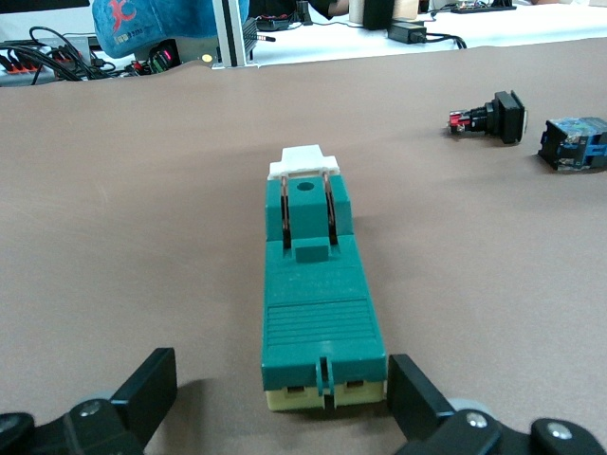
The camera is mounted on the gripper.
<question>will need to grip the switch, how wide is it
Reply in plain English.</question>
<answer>That'd be about 4.2 centimeters.</answer>
